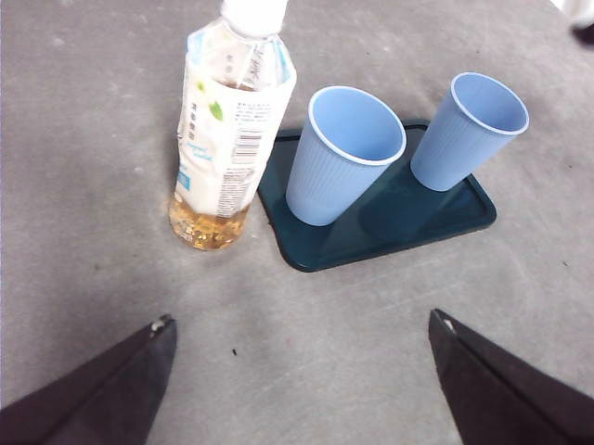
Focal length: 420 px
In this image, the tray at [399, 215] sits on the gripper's right.
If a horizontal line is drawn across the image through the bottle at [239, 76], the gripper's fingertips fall below it.
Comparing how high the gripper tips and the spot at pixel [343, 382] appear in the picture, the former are higher.
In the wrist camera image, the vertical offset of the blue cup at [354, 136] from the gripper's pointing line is 0.01 meters up.
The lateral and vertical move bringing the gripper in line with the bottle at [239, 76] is 0.04 meters left and 0.07 meters up.
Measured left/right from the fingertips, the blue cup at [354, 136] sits 0.04 meters right.
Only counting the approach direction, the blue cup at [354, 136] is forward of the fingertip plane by 0.28 meters.
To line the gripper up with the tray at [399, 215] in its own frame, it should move 0.10 meters right and 0.07 meters down.
